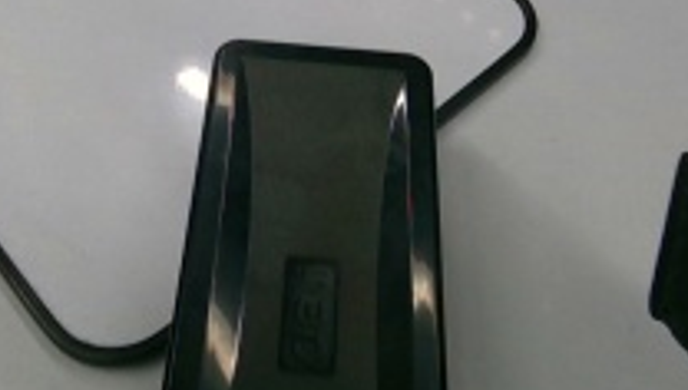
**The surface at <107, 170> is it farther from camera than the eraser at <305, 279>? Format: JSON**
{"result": true}

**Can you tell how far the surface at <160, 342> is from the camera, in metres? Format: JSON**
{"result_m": 0.156}

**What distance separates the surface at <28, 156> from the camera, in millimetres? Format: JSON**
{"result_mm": 177}

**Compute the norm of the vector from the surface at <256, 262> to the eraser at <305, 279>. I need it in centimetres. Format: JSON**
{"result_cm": 1.0}

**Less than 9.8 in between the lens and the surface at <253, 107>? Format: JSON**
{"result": true}

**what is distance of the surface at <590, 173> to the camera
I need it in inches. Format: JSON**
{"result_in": 7.4}

